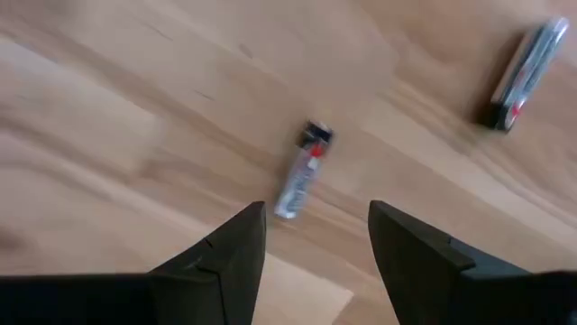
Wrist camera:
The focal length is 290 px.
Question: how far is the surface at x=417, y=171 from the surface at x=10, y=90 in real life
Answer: Best guess: 20.6 cm.

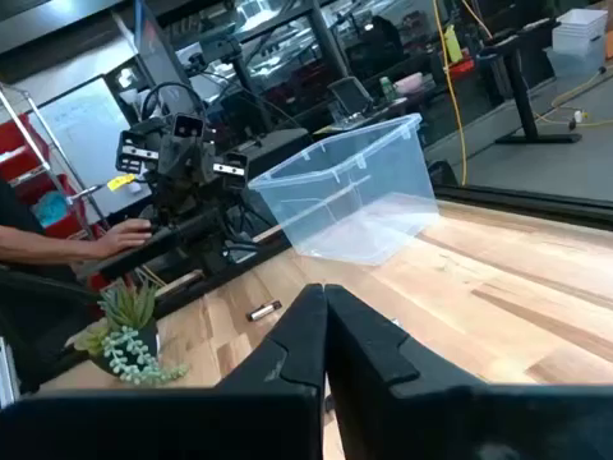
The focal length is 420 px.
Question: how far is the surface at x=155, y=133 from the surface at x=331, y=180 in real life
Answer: Best guess: 31.1 cm.

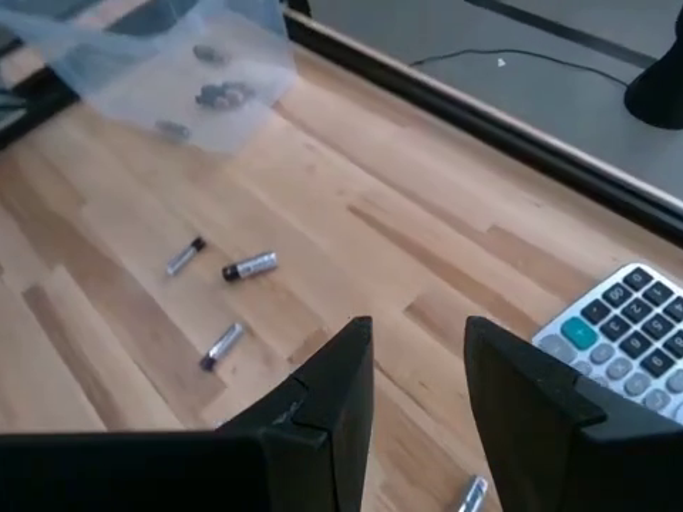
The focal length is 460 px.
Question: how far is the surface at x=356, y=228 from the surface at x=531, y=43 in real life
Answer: Best guess: 175.5 cm.

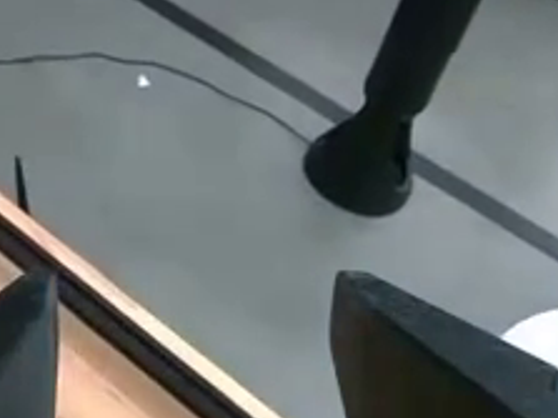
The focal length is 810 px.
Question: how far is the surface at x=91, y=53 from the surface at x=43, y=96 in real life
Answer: Best guess: 21.9 cm.

